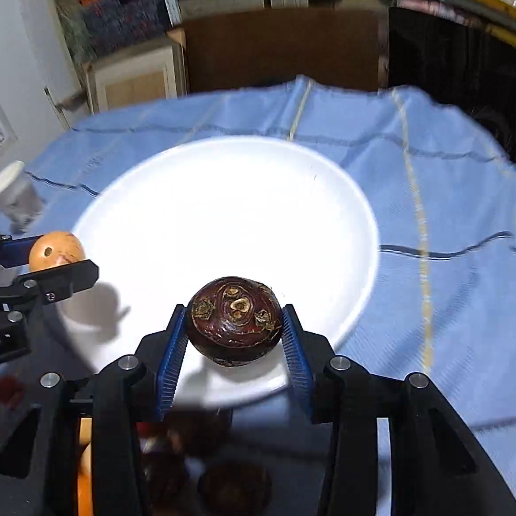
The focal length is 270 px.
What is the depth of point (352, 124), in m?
0.323
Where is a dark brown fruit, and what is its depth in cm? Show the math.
Pixel: (234, 321)
Endpoints: (192, 344), (276, 297)
Size in the image = sqrt((276 - 192)**2 + (344 - 297)**2) = 96 px
Actual size ~ 4.1 cm
Distance = focal length * actual size / size in the image = 270 * 4.1 / 96 = 11.5 cm
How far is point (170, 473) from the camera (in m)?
0.106
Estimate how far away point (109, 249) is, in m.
0.237
